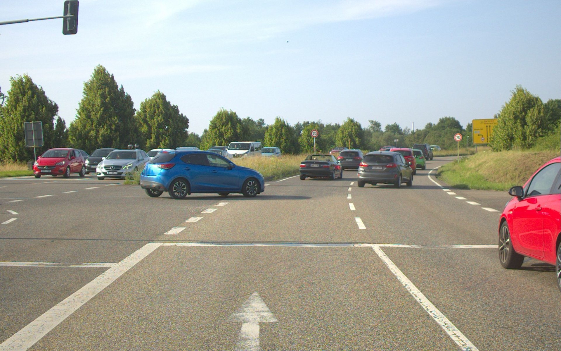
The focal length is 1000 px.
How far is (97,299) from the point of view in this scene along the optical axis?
1025cm

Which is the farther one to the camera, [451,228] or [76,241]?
[451,228]

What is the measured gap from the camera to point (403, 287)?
11.1 m

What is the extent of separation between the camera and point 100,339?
811 centimetres

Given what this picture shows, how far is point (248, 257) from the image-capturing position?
561 inches

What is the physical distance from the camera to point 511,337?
8.26 meters

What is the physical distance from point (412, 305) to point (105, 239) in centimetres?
834

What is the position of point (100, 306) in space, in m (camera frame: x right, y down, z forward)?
(-1.74, 1.30, 9.79)

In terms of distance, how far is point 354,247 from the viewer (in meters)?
15.8

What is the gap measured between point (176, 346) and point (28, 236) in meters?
9.95

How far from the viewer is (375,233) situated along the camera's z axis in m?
18.3

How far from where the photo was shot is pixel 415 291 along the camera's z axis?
10.8 m

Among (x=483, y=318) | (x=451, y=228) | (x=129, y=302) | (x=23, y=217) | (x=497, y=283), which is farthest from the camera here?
(x=23, y=217)

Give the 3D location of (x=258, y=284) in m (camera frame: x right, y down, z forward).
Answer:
(-0.23, 1.28, 11.45)

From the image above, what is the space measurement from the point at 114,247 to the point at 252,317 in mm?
6778

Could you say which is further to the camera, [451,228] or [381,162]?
[381,162]

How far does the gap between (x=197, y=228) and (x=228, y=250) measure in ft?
13.1

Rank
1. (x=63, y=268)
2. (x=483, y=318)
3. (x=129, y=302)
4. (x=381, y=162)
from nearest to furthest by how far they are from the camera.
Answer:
(x=483, y=318) < (x=129, y=302) < (x=63, y=268) < (x=381, y=162)

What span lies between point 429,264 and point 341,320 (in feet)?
15.5

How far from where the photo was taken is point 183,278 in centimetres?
1200

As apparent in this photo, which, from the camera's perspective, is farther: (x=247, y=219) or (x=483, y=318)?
(x=247, y=219)

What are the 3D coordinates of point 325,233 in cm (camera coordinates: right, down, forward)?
(86, 111, 1815)

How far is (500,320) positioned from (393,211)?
15584 millimetres
